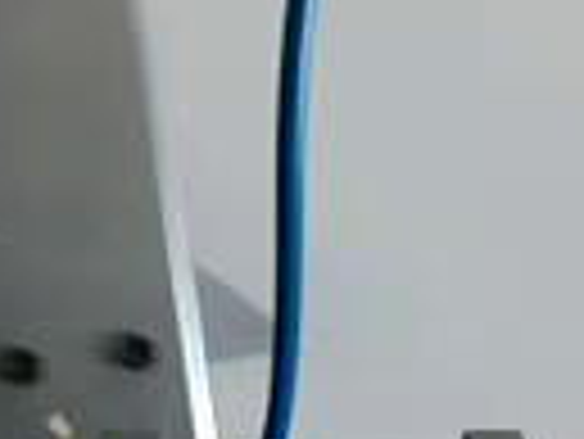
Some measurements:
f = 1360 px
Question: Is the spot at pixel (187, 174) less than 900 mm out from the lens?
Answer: yes

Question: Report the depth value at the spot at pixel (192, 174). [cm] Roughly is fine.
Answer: 39 cm

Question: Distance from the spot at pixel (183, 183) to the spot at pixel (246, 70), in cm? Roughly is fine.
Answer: 4 cm

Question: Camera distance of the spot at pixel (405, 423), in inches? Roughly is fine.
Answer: 16 in

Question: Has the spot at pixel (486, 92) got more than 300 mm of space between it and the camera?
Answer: yes

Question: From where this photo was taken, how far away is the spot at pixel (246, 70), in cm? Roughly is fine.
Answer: 39 cm

